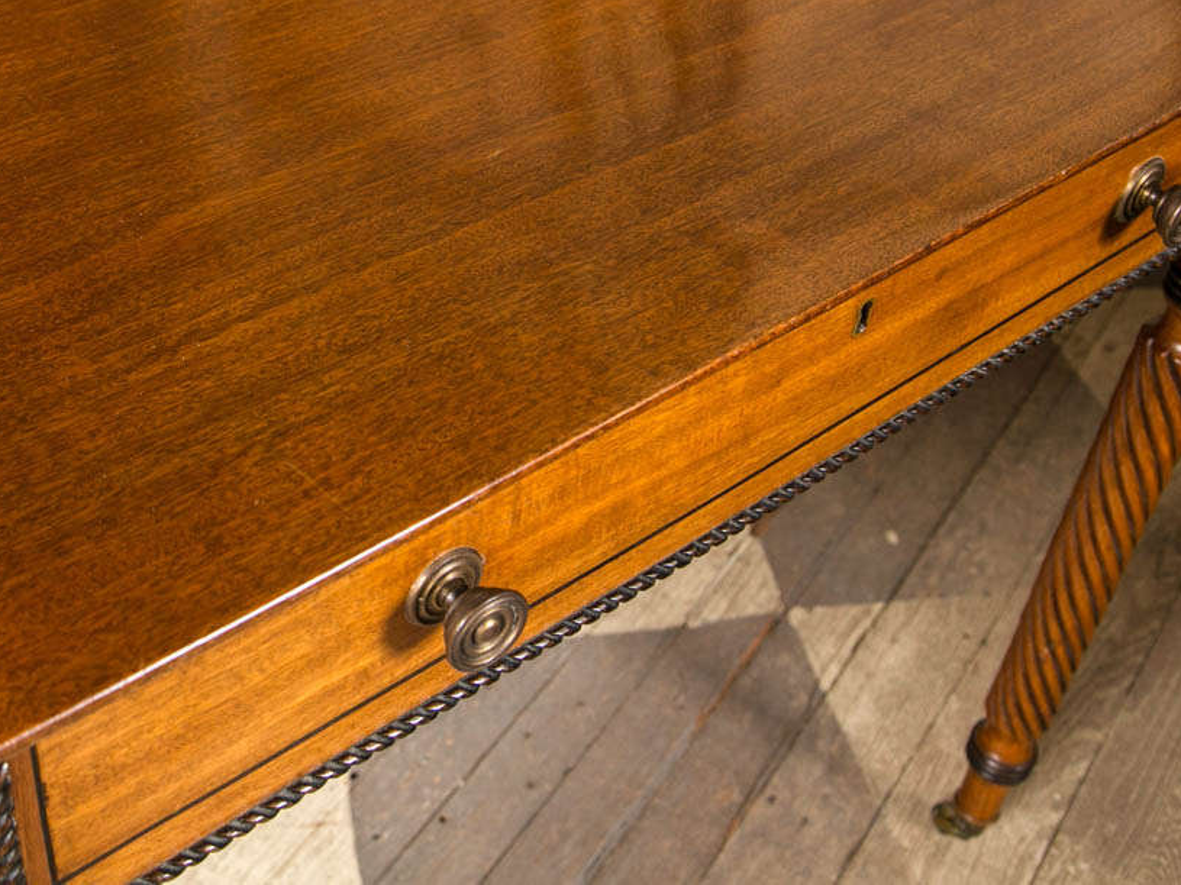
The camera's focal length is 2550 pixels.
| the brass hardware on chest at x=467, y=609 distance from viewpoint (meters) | 1.23 |
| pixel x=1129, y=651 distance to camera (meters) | 1.96 |
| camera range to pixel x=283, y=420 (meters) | 1.23 |
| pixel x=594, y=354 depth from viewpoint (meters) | 1.26 |
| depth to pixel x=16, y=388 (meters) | 1.24 |
